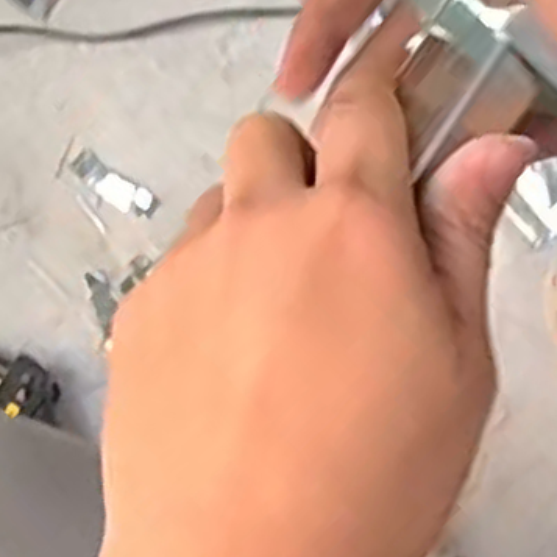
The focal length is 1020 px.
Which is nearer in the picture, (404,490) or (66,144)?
(404,490)

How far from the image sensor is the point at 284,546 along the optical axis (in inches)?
7.29

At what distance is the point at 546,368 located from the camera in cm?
82.0

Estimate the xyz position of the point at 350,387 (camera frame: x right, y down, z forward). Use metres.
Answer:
(0.014, 0.021, 0.195)

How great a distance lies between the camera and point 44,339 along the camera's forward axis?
0.806 metres

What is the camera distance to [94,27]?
3.000 ft

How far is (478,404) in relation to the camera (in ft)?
0.694

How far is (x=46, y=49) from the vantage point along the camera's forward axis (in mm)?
904

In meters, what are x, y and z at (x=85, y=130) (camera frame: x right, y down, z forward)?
(-0.170, -0.130, 0.886)

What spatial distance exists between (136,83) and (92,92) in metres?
0.040

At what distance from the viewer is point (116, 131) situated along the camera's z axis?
2.921 feet

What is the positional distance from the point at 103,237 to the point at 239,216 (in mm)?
641

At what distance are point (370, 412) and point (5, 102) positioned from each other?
0.756m

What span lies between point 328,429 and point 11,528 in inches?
7.50

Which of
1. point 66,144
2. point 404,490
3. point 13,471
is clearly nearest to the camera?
point 404,490

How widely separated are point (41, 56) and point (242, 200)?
0.728 metres

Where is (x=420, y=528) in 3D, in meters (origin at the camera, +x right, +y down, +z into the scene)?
(0.026, 0.047, 0.190)

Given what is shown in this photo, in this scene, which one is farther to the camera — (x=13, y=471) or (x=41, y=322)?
(x=41, y=322)

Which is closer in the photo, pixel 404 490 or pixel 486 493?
pixel 404 490

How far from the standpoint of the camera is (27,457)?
35.6 centimetres

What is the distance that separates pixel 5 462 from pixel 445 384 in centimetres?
20.2

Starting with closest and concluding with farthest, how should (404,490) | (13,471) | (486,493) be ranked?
(404,490), (13,471), (486,493)

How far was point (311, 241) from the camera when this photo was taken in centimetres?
20.7
